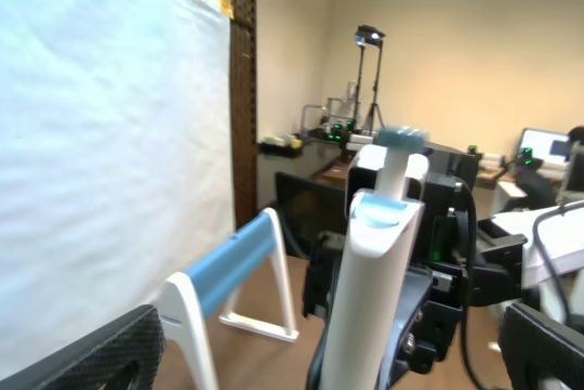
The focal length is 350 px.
left or right the pipette at 379,272: right
